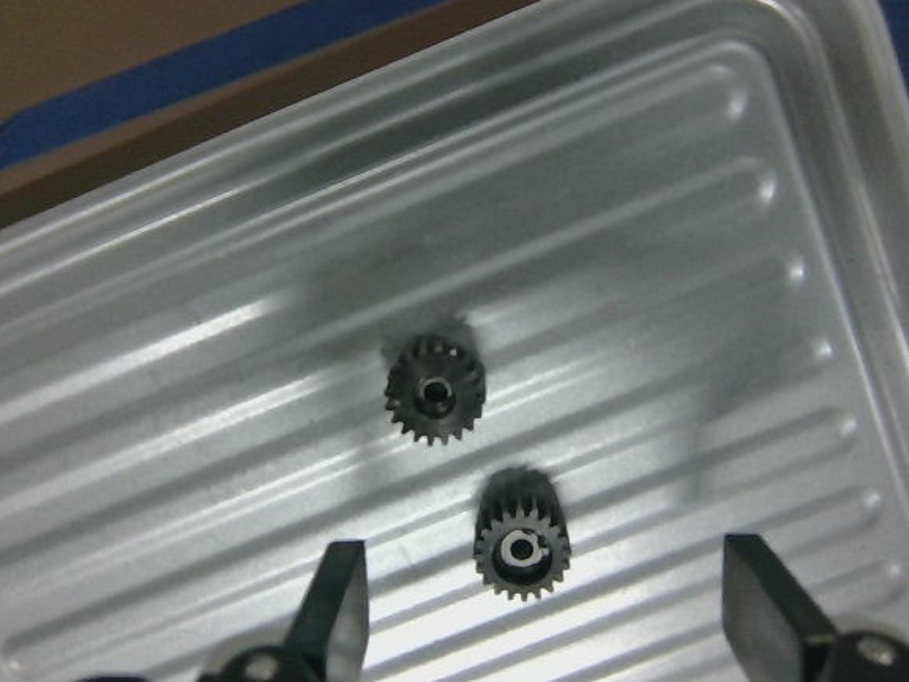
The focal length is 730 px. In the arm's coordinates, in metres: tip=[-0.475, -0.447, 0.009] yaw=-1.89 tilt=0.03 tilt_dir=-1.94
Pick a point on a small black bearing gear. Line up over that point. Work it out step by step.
Small black bearing gear: at (437, 378)
Spot straight below the gripper: (541, 567)
Offset right in the picture ≈ -0.022 m
Offset up in the picture ≈ 0.043 m
Picture right, in the arm's axes = (cos(yaw), sin(yaw)) = (cos(-1.89), sin(-1.89)) = (-0.314, -0.949)
Picture up, in the arm's axes = (-sin(yaw), cos(yaw)) = (0.949, -0.314)
Move = offset right × picture right + offset up × picture up = -0.022 × (-0.314, -0.949) + 0.043 × (0.949, -0.314) = (0.048, 0.007) m
New position = tip + move = (-0.475, -0.447) + (0.048, 0.007) = (-0.427, -0.440) m
Distance to move = √(0.048² + 0.007²) = 0.049 m
Already lined up (within 0.02 m)? 0.049 ≥ 0.02, so no
